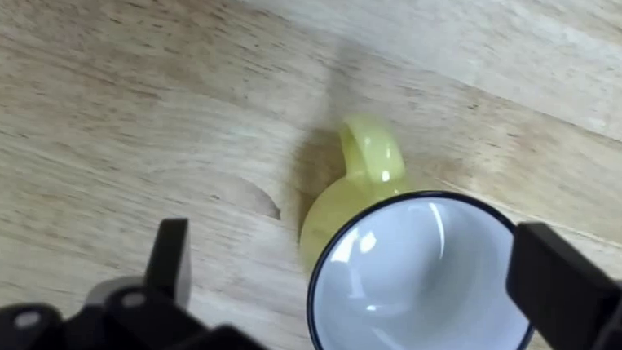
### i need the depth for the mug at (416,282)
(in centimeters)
33.0 cm

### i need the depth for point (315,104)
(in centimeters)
31.7 cm

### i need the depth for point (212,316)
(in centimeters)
33.5 cm

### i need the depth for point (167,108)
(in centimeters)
30.8 cm

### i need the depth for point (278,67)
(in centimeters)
31.0 cm

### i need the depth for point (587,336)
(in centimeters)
13.6 cm

